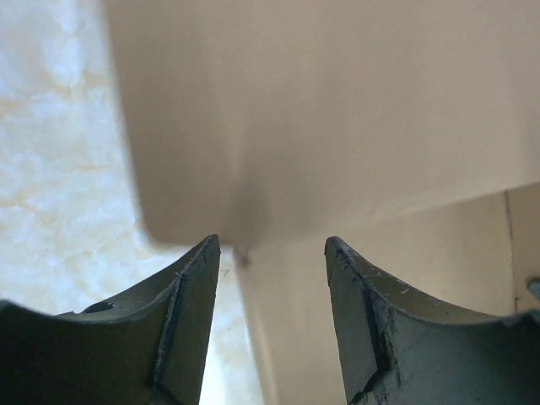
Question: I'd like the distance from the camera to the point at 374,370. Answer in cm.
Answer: Approx. 8.0 centimetres.

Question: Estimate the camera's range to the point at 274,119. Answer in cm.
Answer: Approx. 24.3 centimetres.

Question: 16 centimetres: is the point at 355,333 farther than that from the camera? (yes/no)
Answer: No.

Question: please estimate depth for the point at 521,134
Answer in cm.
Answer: Approx. 29.3 centimetres.

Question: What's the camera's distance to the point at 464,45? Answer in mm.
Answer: Approx. 267 millimetres.

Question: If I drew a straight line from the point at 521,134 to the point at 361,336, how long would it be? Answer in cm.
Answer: Approx. 29.9 centimetres.

